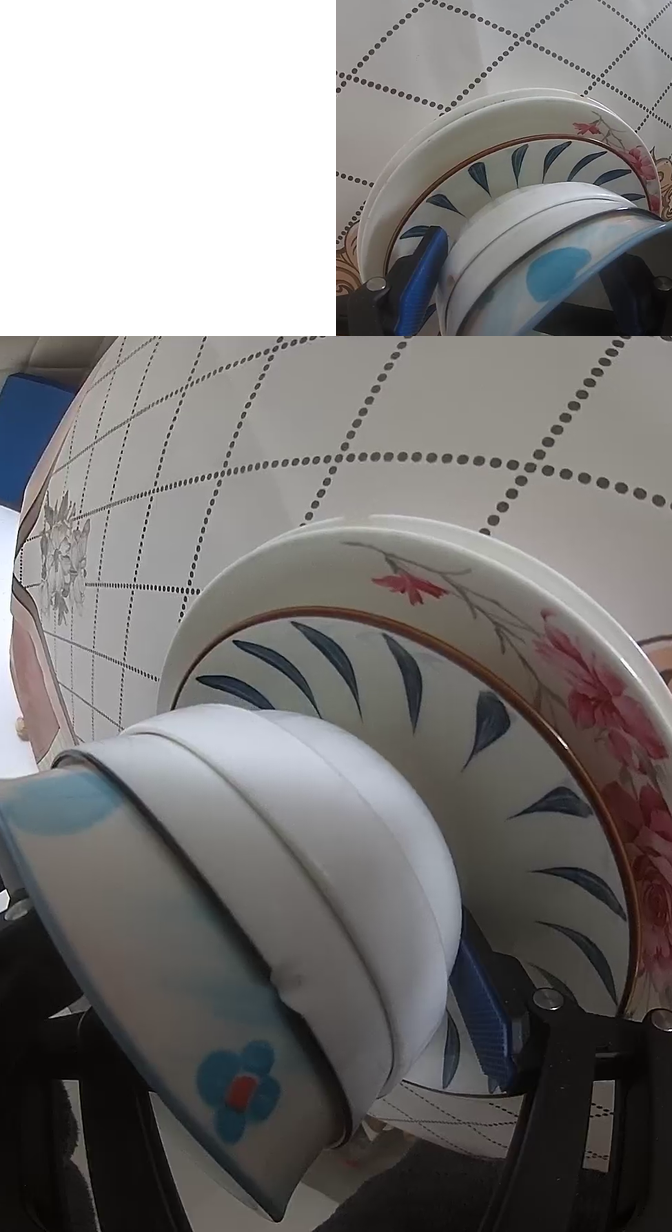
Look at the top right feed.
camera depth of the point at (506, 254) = 0.092 metres
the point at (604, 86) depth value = 0.182 metres
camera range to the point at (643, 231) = 0.073 metres
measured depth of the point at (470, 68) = 0.151 metres
